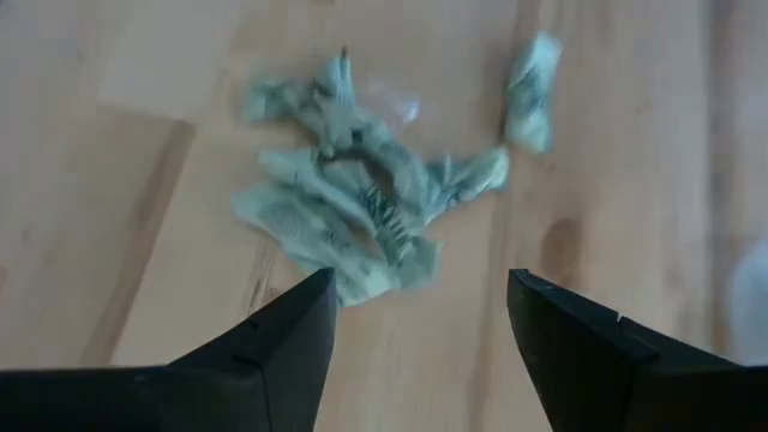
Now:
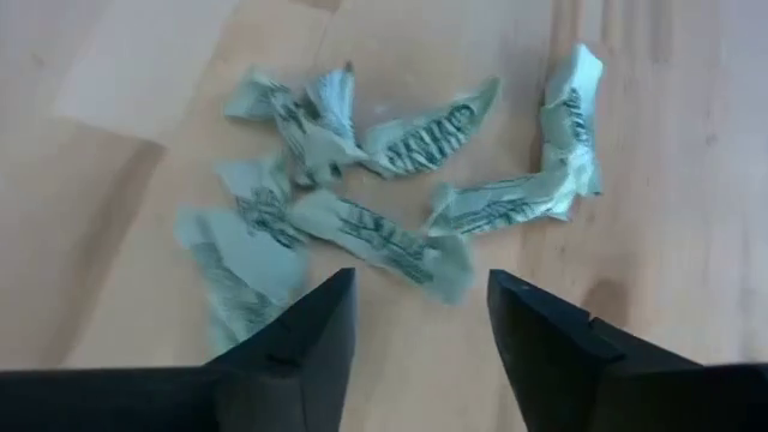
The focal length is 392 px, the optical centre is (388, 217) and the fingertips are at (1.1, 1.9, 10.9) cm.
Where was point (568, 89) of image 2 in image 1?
[525, 71]
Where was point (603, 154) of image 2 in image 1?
[556, 116]
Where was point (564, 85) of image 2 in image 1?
[523, 68]
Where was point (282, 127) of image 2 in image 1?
[300, 116]
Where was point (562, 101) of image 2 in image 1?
[520, 81]
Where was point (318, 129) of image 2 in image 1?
[332, 103]
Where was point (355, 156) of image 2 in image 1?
[367, 121]
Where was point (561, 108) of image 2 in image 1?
[519, 86]
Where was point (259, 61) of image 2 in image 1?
[267, 56]
